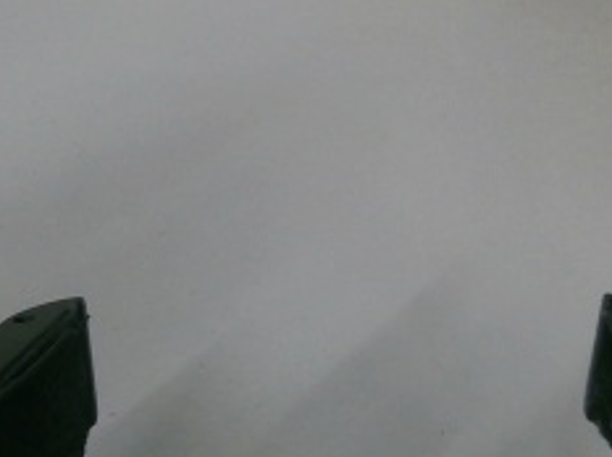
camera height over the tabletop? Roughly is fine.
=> 5 in
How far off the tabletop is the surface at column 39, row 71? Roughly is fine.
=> 0 in
